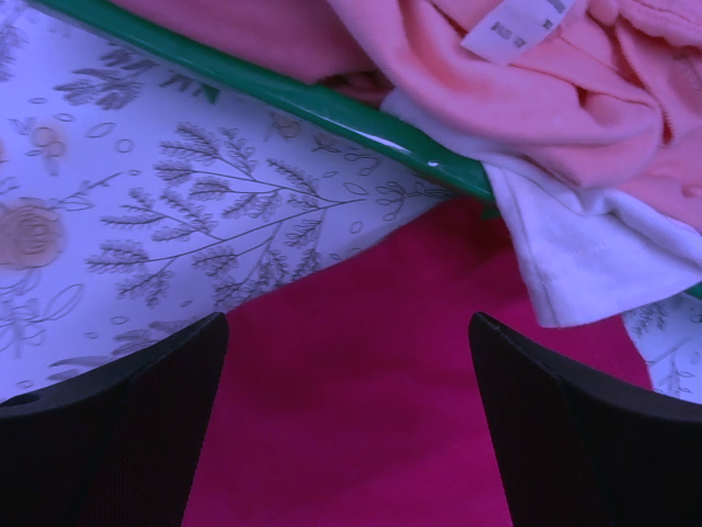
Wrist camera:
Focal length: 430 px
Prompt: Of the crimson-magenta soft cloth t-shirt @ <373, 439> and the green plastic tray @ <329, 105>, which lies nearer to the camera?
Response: green plastic tray

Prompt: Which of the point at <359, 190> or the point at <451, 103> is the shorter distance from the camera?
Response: point at <451, 103>

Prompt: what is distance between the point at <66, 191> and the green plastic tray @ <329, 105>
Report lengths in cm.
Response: 12.6

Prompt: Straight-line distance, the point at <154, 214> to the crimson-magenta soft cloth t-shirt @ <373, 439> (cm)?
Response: 14.1

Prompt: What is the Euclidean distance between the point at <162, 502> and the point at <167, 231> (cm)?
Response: 11.7

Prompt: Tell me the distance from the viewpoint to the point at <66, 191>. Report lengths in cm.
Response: 18.0

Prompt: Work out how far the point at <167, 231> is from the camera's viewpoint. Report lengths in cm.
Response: 18.6

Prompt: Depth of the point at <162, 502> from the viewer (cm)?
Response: 10.0

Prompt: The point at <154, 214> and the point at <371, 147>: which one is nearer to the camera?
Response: point at <371, 147>

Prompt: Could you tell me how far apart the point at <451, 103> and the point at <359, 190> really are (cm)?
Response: 8.9

